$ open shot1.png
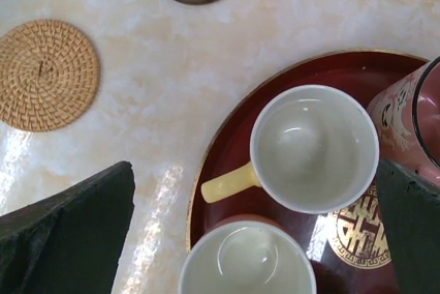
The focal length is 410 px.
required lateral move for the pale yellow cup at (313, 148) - Right.
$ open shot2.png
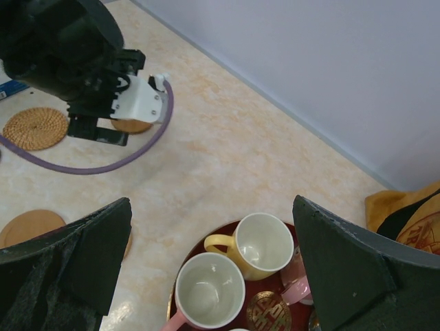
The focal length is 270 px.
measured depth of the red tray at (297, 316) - 40.9 centimetres.
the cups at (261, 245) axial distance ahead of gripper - 10.0 centimetres.
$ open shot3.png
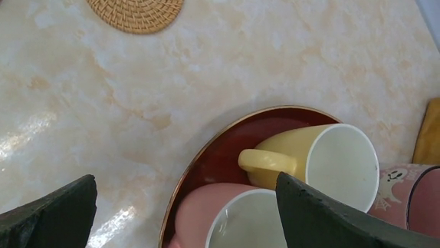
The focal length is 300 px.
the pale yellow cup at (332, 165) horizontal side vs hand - Right.
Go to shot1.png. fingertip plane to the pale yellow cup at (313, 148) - 11.8 centimetres.
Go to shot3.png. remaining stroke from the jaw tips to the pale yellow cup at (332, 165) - 8.0 centimetres.
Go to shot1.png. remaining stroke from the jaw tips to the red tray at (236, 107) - 13.9 centimetres.
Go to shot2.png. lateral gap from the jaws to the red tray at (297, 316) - Right: 12.3 centimetres.
